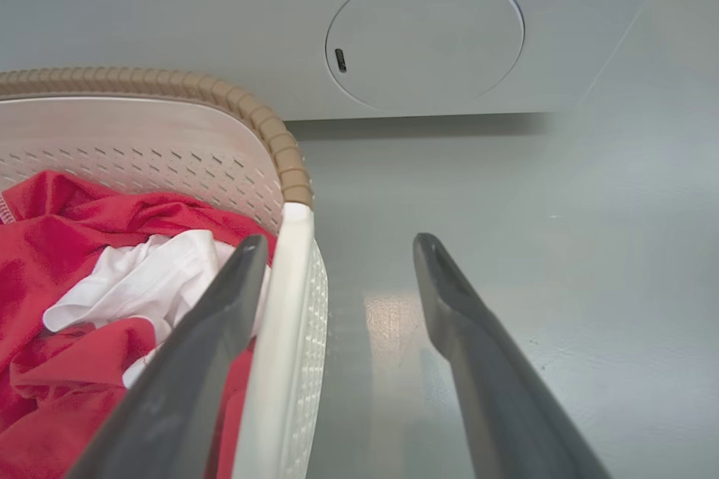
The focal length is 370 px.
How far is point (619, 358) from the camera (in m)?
0.222
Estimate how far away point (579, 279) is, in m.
0.244
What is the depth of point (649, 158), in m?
0.265
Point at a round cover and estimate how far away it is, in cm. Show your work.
Location: (425, 37)
Edge pixels: (327, 41), (524, 31)
Apparent size = √((524 − 327)² + (41 − 31)²) = 197 px
Real size ≈ 11.2 cm
Depth = focal length × real size ÷ apparent size = 370 × 11.2 ÷ 197 = 21.0 cm
